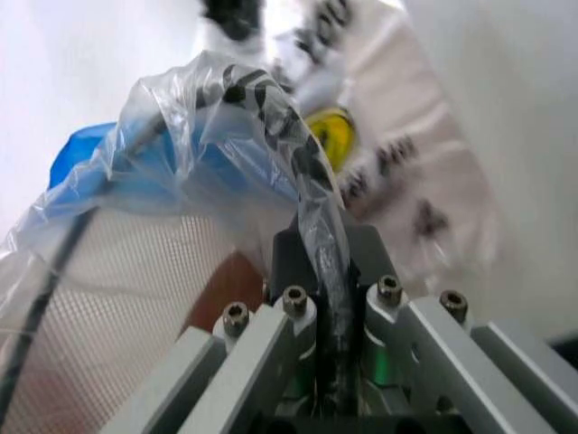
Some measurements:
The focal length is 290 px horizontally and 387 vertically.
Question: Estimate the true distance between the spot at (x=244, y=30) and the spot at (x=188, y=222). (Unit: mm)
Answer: ~254 mm

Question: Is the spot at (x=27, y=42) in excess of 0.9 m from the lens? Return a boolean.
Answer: false

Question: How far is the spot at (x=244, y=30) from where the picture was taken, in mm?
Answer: ~369 mm

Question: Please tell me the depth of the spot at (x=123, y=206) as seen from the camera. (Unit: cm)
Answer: ~19.0 cm

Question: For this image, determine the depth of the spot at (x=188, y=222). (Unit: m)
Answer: ~0.189 m

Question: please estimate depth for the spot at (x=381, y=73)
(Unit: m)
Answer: ~0.305 m

